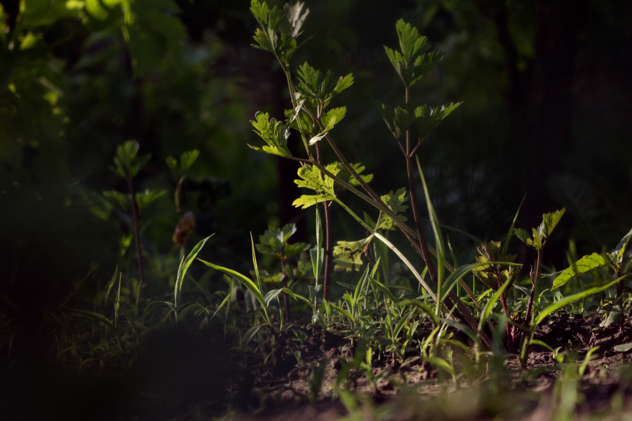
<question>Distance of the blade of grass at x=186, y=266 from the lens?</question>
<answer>approx. 0.649m</answer>
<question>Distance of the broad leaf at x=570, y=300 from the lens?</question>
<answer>approx. 0.512m</answer>
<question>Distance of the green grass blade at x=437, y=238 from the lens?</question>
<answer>approx. 0.537m</answer>
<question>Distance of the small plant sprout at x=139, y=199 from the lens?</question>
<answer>approx. 0.818m</answer>
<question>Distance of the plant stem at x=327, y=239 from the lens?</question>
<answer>approx. 0.682m</answer>
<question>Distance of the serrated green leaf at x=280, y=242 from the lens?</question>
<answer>approx. 0.718m</answer>
